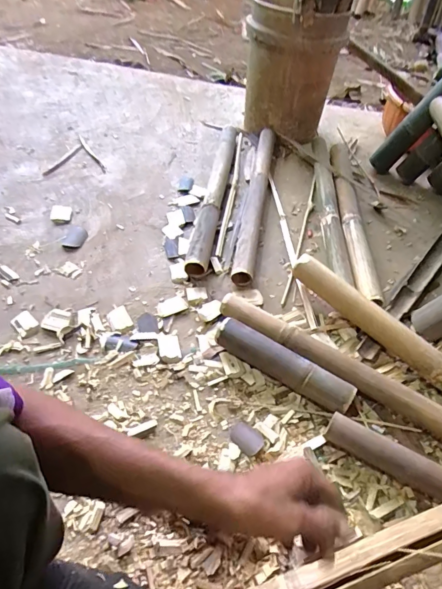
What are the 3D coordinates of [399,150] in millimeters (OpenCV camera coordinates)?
(519, -419, 1111)

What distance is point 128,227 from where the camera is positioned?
0.97 metres

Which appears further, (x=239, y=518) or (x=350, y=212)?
(x=350, y=212)

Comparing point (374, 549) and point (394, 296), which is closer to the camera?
point (374, 549)

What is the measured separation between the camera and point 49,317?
77.7cm

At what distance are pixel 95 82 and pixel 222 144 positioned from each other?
0.59 meters

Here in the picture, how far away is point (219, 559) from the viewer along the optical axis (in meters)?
0.54

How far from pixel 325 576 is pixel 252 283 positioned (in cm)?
55.6

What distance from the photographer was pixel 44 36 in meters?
2.12

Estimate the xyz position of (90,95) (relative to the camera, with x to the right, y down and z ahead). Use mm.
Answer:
(-456, -696, 1375)

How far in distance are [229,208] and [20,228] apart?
51.5cm

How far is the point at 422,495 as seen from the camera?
23.78 inches

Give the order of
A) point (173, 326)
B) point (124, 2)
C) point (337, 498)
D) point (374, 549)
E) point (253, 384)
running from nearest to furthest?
point (337, 498), point (374, 549), point (253, 384), point (173, 326), point (124, 2)

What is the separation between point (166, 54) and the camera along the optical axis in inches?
81.24

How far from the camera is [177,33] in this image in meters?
2.12

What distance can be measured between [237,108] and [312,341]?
1.09 m

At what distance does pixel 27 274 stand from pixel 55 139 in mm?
552

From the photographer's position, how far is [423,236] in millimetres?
1003

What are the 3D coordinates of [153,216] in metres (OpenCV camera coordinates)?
(-0.173, -0.200, 1.002)

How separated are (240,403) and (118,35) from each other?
2.29 metres

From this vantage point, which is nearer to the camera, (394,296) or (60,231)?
(394,296)

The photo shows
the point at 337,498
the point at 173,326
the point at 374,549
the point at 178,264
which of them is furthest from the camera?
the point at 178,264

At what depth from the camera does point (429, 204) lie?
1.09 metres
